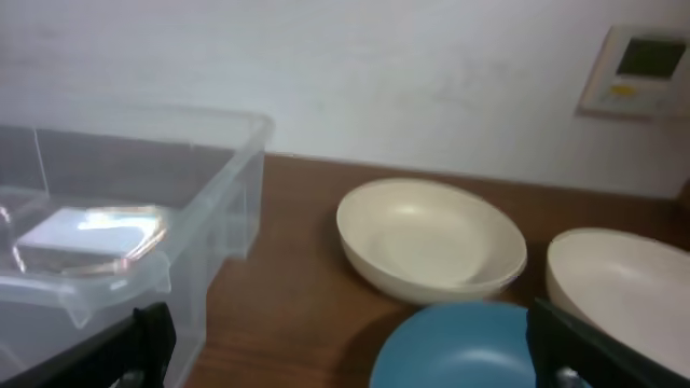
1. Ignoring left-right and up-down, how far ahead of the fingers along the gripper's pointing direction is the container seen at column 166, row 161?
In the pointing direction, the distance still to close between the jaws and the container seen at column 166, row 161 is 32.0 centimetres.
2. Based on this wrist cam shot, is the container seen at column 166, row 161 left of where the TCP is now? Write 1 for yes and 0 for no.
1
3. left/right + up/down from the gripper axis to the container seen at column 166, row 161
The sideways and vertical offset from the gripper's axis to the container seen at column 166, row 161 is 21.1 centimetres to the left and 6.7 centimetres down.
